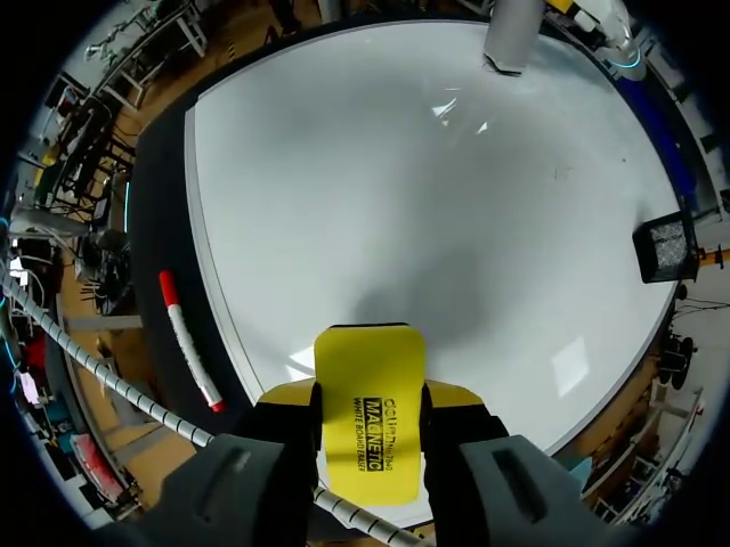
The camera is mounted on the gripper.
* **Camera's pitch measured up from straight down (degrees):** 7°
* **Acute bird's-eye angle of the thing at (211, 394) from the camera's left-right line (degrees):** 60°
